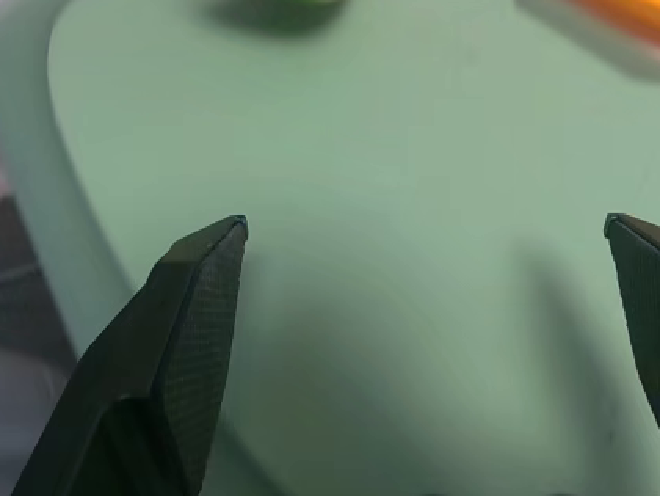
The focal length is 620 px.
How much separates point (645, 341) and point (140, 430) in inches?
3.28

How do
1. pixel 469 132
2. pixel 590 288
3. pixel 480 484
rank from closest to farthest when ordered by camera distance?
pixel 480 484 < pixel 590 288 < pixel 469 132

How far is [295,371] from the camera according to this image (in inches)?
5.72

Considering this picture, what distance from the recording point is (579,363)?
0.145 meters

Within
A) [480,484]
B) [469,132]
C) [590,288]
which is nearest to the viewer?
[480,484]

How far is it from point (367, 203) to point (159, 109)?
76 millimetres

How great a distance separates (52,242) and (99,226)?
1.2 cm

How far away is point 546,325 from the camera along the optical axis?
151 millimetres

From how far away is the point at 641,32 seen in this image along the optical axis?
226mm

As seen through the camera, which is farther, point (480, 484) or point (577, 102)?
point (577, 102)

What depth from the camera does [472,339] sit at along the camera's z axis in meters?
0.150

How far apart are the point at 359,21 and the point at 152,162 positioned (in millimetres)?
100

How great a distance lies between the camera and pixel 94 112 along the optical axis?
7.79 inches

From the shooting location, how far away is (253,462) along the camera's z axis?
133mm

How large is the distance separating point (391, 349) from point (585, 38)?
0.153 metres

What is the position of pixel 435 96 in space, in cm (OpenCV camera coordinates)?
(3.6, -5.1, 20.4)

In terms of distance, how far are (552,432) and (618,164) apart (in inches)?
3.57

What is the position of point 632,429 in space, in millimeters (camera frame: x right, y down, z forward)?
(67, 40, 135)

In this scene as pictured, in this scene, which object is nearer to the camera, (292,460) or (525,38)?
(292,460)

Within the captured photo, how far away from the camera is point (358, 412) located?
0.139m

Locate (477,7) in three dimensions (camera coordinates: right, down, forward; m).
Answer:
(0.059, -0.097, 0.238)

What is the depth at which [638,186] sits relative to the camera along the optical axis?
0.177 meters

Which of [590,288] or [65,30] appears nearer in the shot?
[590,288]
